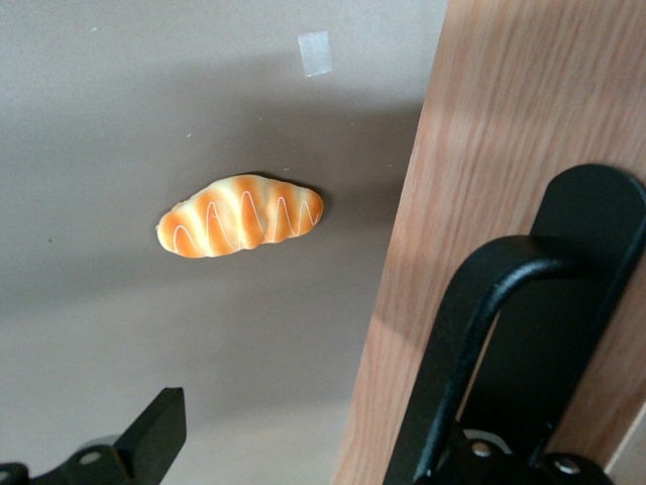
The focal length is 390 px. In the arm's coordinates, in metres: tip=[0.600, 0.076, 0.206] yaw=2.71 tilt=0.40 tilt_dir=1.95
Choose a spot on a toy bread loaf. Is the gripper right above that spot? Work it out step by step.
Toy bread loaf: at (239, 215)
Where the gripper would land: (247, 228)
Gap right in the image ~ -0.005 m
Gap up in the image ~ 0.011 m
Image right, in the arm's axes = (cos(yaw), sin(yaw)) = (cos(2.71), sin(2.71)) = (-0.908, 0.418)
Image up, in the arm's axes = (-sin(yaw), cos(yaw)) = (-0.418, -0.908)
Move = gap right * image right + gap up * image up = -0.005 * (-0.908, 0.418) + 0.011 * (-0.418, -0.908) = (0.000, -0.012) m
Target = tip + move = (0.600, 0.076) + (0.000, -0.012) = (0.600, 0.064) m
Distance to move = sqrt(0.000**2 + (-0.012)**2) = 0.012 m
Lined up (within 0.02 m)? 0.012 < 0.02, so yes
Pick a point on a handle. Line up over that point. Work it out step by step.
Handle: at (474, 303)
Where the gripper would land: (247, 228)
Gap right in the image ~ 0.036 m
Gap up in the image ~ 0.062 m (as if seen from straight overhead; perspective puts the point's pixel below the landing spot)
Image right, in the arm's axes = (cos(yaw), sin(yaw)) = (cos(2.71), sin(2.71)) = (-0.908, 0.418)
Image up, in the arm's axes = (-sin(yaw), cos(yaw)) = (-0.418, -0.908)
Move = gap right * image right + gap up * image up = 0.036 * (-0.908, 0.418) + 0.062 * (-0.418, -0.908) = (-0.059, -0.041) m
Target = tip + move = (0.600, 0.076) + (-0.059, -0.041) = (0.541, 0.035) m
Distance to move = sqrt((-0.059)**2 + (-0.041)**2) = 0.072 m
Lined up already (within 0.02 m)? 0.072 >= 0.02, so no
